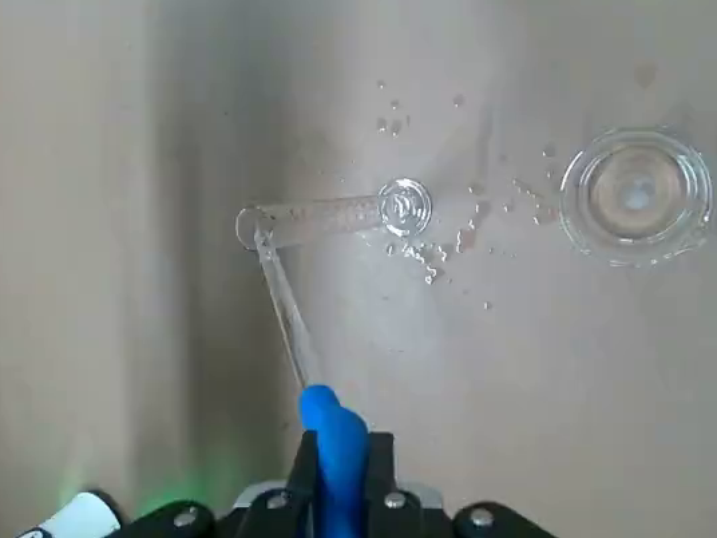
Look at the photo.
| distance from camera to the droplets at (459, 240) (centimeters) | 51.9 |
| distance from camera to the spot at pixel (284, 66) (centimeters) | 58.7 |
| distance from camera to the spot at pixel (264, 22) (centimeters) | 59.1 |
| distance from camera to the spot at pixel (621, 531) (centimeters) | 48.4 |
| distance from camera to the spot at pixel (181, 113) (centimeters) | 67.4 |
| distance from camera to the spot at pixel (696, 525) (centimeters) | 45.0 |
